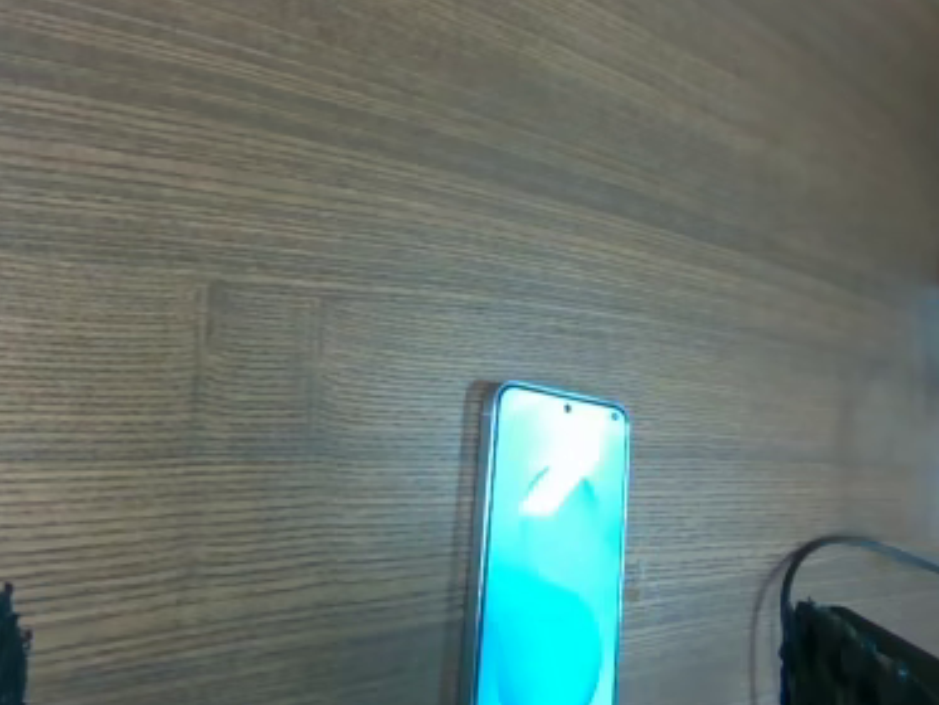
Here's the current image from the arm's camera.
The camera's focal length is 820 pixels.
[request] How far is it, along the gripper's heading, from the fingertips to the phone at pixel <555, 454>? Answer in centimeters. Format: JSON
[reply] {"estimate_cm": 17.6}
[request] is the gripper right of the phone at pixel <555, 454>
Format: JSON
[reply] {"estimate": false}
